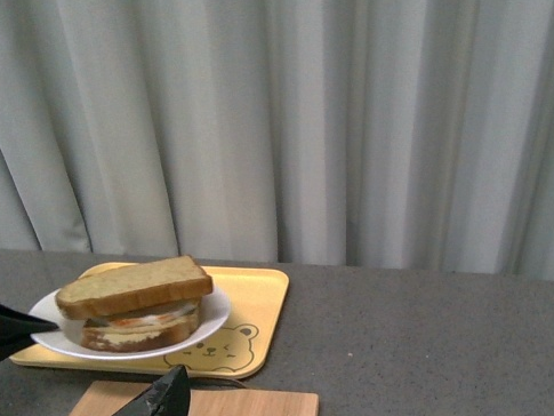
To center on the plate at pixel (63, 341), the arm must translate left.
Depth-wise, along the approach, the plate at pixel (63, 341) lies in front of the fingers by 10.8 inches.
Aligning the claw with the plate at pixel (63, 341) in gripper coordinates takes 10.6 inches to the left and 8.2 inches down.
